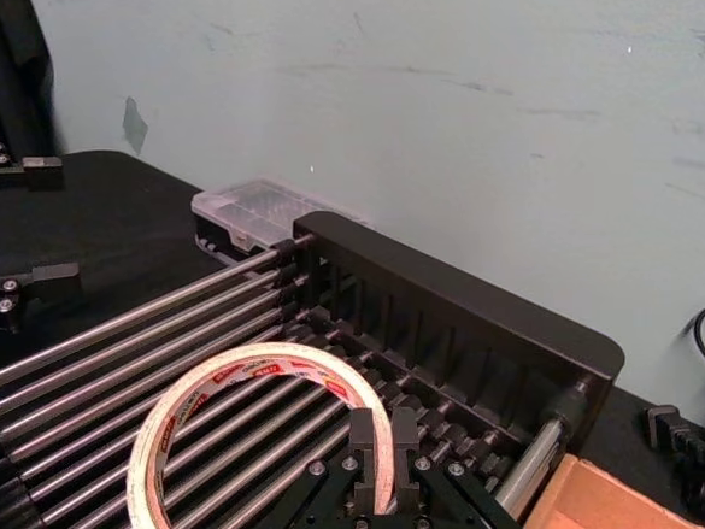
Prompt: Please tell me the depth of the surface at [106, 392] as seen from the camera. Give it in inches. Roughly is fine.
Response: 10

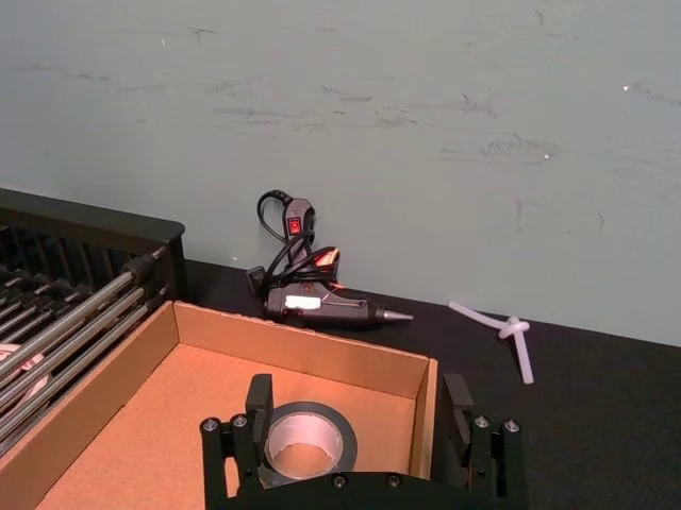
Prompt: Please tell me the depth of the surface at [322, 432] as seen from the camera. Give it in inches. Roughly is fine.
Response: 10

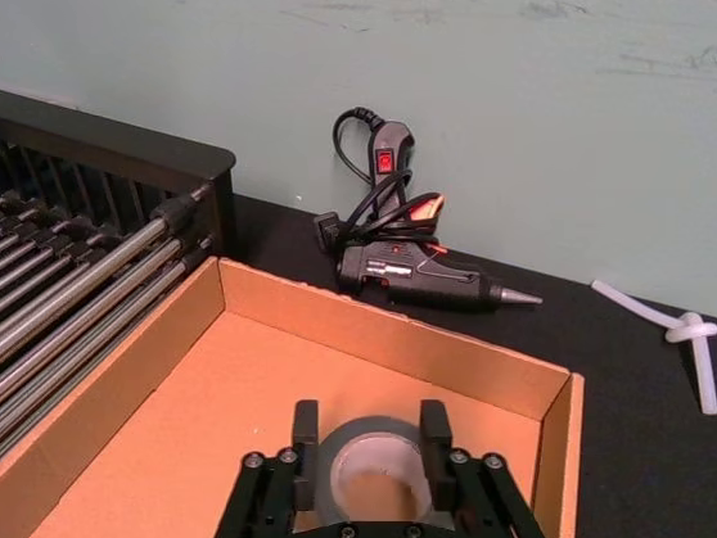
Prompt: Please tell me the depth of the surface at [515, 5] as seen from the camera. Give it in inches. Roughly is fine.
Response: 10

